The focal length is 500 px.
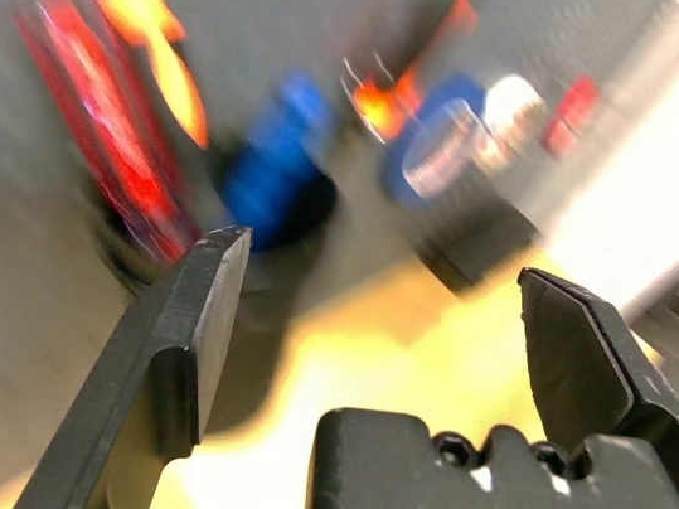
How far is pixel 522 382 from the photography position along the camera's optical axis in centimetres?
52.1

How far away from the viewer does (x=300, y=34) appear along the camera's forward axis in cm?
25.1

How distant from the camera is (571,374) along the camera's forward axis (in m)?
0.100

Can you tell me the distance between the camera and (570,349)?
101 millimetres

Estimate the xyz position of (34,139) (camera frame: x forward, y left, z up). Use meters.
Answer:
(0.188, 0.113, 0.043)

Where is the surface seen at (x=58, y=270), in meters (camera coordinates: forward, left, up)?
(0.236, 0.131, -0.007)

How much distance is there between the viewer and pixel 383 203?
459mm

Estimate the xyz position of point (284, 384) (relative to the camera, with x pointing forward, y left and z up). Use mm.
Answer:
(470, 52, -121)

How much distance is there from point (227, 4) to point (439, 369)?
406mm

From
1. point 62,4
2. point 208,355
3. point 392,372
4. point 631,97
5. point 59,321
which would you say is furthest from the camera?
point 631,97

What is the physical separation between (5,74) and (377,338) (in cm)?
41.7

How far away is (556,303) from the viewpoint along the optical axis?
4.21 inches

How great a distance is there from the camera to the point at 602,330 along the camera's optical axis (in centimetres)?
9.3

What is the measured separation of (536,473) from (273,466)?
1.297 ft

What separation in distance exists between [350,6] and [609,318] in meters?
0.227

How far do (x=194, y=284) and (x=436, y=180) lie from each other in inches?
17.69

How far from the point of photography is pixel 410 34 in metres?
0.314

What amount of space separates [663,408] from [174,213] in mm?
162

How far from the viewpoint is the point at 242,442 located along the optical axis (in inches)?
16.82

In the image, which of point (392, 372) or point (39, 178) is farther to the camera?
point (392, 372)

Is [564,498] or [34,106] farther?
[34,106]

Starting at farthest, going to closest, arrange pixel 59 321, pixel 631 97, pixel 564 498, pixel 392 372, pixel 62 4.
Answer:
pixel 631 97 > pixel 392 372 > pixel 59 321 > pixel 62 4 > pixel 564 498

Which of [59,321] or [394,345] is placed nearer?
[59,321]
